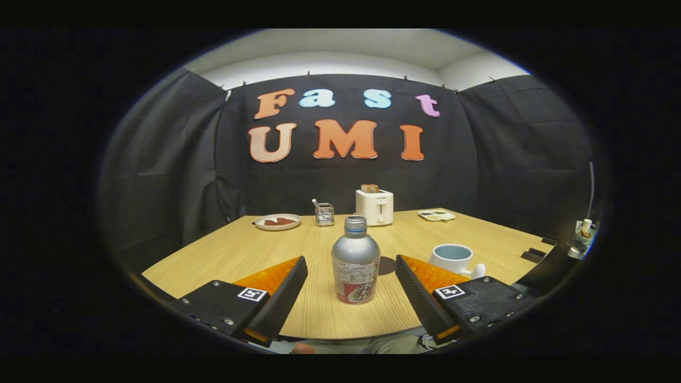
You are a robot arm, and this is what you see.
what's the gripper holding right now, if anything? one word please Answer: nothing
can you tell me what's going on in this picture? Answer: an open gripper faces a silver bottle on a wooden table with a mug, a toaster and some dishes, and colorful letters hang on a black curtain behind it.
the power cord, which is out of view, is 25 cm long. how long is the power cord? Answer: the power cord is 25 cm long.
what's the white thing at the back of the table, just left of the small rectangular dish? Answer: a white toaster
Please tell me the depth of the small tray near (435, 214) as seen from the camera. Answer: 76.0 centimeters.
Estimate the camera's range to the small metal rack near (324, 213). Answer: 69.7 centimeters.
What's the depth of the white toaster near (375, 207) in this frame? Answer: 65.2 centimeters.
